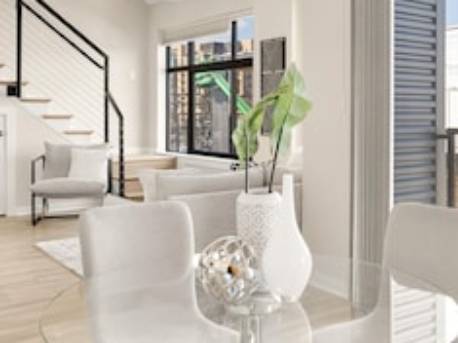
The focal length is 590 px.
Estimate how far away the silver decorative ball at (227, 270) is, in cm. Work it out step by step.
Endpoints: (228, 235), (227, 304)
Physical size ~ 19.1 cm
Apparent size = sqrt((228 - 227)**2 + (304 - 235)**2) = 69 px
Depth = focal length * physical size / apparent size = 590 * 19.1 / 69 = 163.3 cm
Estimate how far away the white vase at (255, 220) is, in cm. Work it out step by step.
Endpoints: (276, 192), (260, 257)
Physical size ~ 21.9 cm
Apparent size = sqrt((276 - 260)**2 + (257 - 192)**2) = 67 px
Depth = focal length * physical size / apparent size = 590 * 21.9 / 67 = 192.9 cm
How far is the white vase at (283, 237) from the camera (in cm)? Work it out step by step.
Endpoints: (292, 177), (264, 284)
Physical size ~ 35.1 cm
Apparent size = sqrt((292 - 264)**2 + (284 - 177)**2) = 111 px
Depth = focal length * physical size / apparent size = 590 * 35.1 / 111 = 186.6 cm
